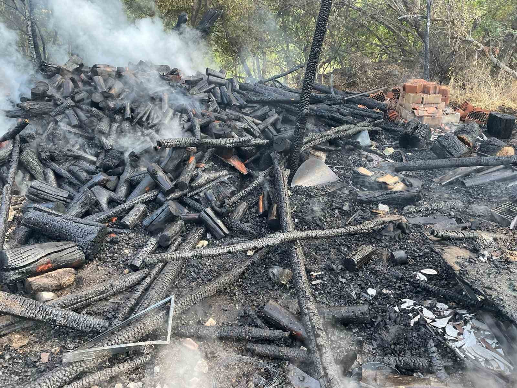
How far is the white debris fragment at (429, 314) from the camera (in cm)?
356.1
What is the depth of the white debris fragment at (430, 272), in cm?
412.9
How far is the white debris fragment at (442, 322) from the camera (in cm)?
345.1
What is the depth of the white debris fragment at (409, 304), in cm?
371.5
